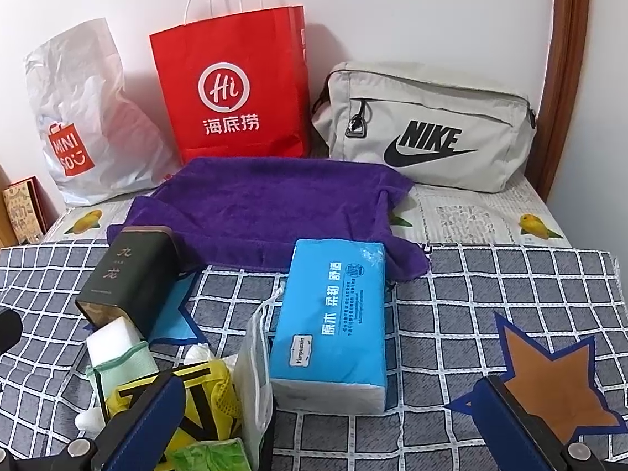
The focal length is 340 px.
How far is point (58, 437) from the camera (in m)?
0.227
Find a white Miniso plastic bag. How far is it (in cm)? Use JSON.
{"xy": [104, 151], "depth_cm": 43.4}
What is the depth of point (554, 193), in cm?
61.9
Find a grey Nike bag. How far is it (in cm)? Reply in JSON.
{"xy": [448, 128], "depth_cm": 45.1}
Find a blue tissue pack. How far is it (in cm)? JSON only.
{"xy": [328, 350], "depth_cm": 24.6}
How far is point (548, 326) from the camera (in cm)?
31.5
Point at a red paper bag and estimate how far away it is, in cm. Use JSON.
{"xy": [233, 76], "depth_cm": 43.4}
